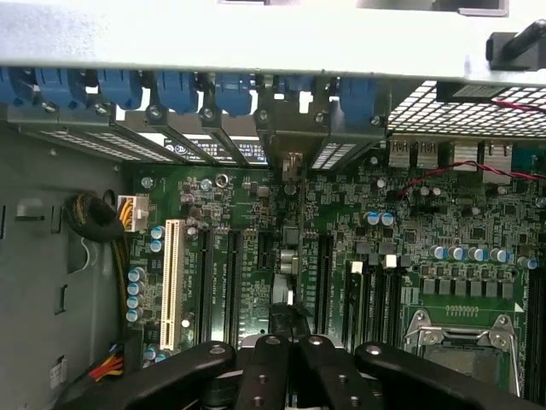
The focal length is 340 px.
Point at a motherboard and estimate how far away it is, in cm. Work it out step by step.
Position in the image: (420, 271)
Endpoints: (131, 248), (528, 278)
Span in the image = sqrt((528 - 131)^2 + (278 - 248)^2) = 398 px
Physical span ≈ 27.3 cm
Depth = focal length * physical span / span in the image = 340 * 27.3 / 398 = 23.3 cm
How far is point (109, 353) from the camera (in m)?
0.21
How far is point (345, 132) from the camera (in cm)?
12.4
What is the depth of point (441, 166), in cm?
21.8
